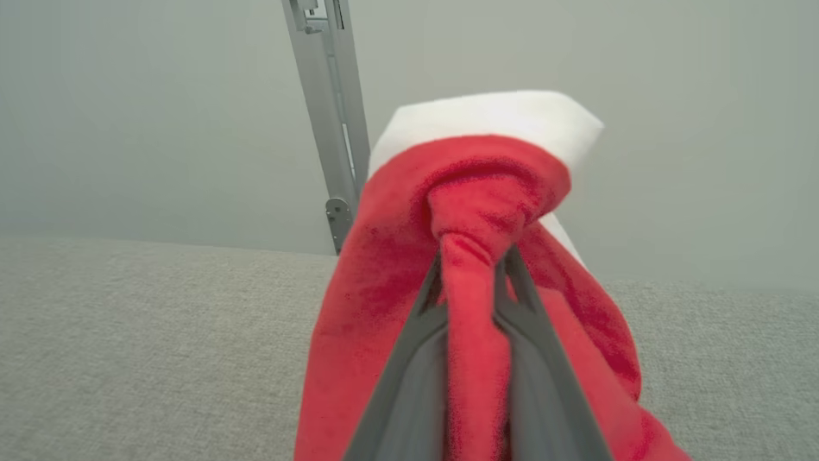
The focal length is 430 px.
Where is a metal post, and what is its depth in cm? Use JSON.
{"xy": [324, 71], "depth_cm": 54.2}
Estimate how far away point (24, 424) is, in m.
0.190
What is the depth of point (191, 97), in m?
0.571
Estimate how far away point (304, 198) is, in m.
0.650
